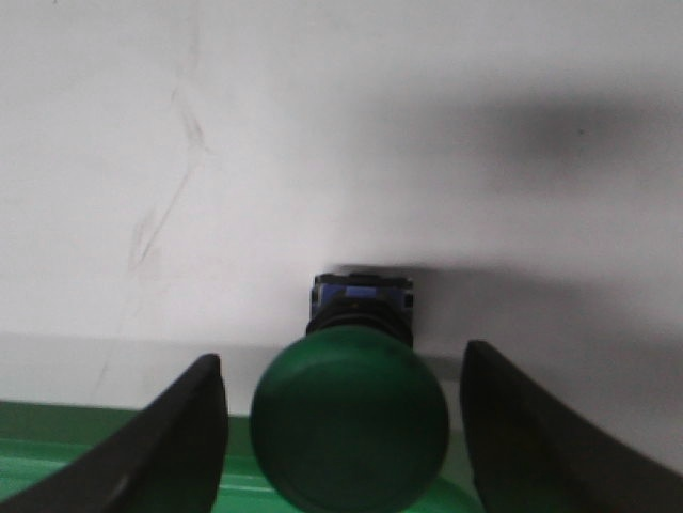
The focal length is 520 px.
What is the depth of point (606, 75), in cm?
16.4
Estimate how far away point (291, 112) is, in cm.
17.2
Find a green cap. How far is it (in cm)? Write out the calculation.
Pixel: (351, 418)
Edges: (250, 419), (448, 419)
Span in the image = 448 − 250 = 198 px
True span ≈ 3.9 cm
Depth = focal length × true span / span in the image = 520 × 3.9 / 198 = 10.2 cm
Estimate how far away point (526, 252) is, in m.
0.17
